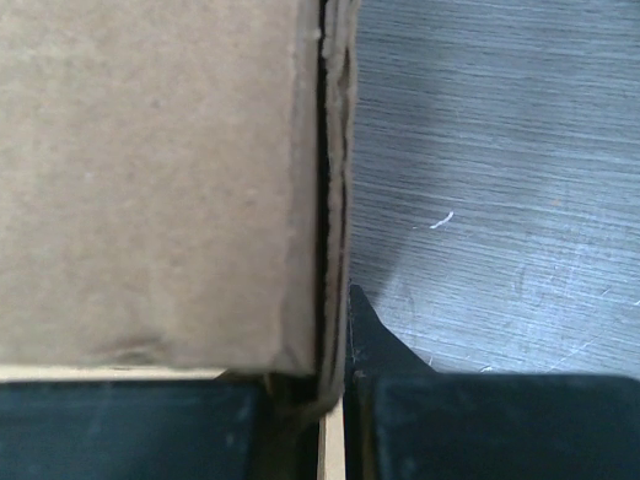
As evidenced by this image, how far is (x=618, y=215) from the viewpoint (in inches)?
7.57

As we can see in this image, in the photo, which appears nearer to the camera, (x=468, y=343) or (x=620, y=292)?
(x=620, y=292)

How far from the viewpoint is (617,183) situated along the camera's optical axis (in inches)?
7.48

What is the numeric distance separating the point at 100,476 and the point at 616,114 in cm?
21.3

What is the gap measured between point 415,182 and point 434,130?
24mm

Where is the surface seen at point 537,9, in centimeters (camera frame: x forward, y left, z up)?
(18.6, -8.7, 9.2)

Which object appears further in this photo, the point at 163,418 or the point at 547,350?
the point at 547,350

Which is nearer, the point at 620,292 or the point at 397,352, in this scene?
the point at 397,352

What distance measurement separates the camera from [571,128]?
0.191 meters

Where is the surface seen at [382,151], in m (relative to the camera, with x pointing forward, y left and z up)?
(0.215, -0.028, 0.040)

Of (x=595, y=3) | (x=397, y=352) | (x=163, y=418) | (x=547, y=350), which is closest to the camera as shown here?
(x=163, y=418)

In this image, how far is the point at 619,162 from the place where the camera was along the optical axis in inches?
7.41

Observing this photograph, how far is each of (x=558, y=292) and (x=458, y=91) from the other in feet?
0.318

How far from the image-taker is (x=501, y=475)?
0.030 meters

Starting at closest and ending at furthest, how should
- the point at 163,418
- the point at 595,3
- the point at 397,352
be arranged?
1. the point at 163,418
2. the point at 397,352
3. the point at 595,3

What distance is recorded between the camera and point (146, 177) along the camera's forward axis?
0.061 meters

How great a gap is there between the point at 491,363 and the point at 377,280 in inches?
2.56

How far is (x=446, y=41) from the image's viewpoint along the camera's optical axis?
7.82 inches

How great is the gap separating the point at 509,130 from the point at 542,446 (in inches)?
7.44

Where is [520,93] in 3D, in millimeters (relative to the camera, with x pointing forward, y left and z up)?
(194, -83, 60)

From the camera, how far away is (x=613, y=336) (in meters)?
0.202

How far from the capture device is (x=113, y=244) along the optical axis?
5.9 cm
